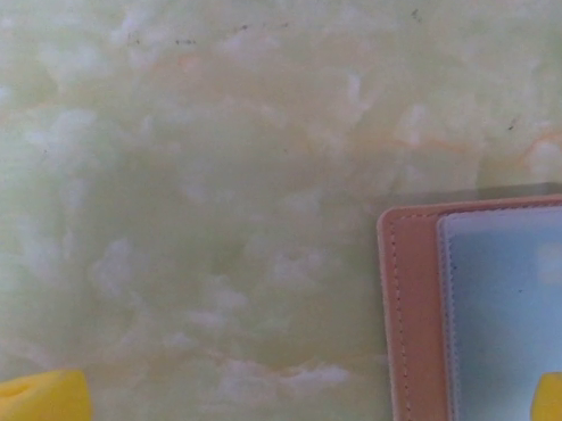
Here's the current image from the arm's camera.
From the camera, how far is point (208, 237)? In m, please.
0.125

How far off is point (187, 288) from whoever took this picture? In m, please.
0.124

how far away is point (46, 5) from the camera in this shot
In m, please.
0.130

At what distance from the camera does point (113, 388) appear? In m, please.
0.121

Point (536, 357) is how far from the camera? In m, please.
0.115

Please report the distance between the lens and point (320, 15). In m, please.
0.131

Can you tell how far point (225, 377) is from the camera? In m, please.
0.122

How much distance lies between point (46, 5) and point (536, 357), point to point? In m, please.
0.167

